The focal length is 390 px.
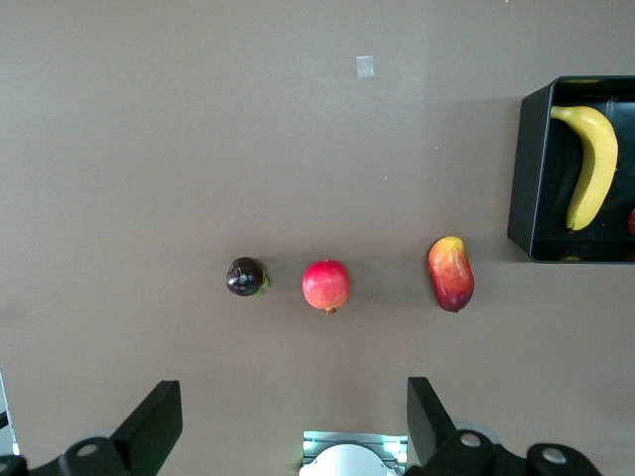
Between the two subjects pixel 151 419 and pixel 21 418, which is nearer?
pixel 151 419

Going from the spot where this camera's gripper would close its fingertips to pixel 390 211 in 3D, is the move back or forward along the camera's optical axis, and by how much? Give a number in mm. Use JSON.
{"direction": "forward", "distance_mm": 454}

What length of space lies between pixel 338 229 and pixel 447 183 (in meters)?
0.187

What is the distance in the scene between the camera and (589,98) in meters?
0.567

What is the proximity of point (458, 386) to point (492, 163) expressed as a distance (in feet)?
1.289

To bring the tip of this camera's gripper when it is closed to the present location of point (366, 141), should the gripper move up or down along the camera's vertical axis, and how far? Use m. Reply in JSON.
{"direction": "up", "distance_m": 0.218}

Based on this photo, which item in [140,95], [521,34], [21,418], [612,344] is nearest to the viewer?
[521,34]

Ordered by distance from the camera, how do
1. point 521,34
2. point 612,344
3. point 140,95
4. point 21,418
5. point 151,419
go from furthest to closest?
point 21,418
point 612,344
point 140,95
point 521,34
point 151,419

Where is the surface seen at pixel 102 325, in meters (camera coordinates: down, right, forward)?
(0.152, -0.397, 0.696)

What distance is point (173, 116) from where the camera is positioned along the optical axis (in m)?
0.599

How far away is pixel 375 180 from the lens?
1.992 ft

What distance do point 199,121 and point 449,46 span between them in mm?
392

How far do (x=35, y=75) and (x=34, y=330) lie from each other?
44.6cm

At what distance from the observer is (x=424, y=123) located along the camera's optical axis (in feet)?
1.915

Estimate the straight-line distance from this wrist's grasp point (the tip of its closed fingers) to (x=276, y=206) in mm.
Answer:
480

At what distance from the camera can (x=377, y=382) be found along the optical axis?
0.693 metres

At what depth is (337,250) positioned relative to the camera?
638mm

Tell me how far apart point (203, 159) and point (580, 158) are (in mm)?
589

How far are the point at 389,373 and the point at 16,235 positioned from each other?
698 millimetres

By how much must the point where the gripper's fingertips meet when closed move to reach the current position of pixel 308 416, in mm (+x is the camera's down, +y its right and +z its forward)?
(264, -13, 554)

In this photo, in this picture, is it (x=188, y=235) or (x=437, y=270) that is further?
(x=188, y=235)

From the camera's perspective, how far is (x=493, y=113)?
1.892 ft

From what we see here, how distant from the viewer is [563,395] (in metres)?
0.680

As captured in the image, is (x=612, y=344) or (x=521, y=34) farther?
(x=612, y=344)

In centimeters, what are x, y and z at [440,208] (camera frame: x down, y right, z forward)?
(-5.4, 19.1, 61.3)

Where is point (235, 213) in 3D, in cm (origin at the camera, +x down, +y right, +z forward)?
(-4.7, -13.9, 63.2)

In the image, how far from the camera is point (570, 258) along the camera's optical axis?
53.5cm
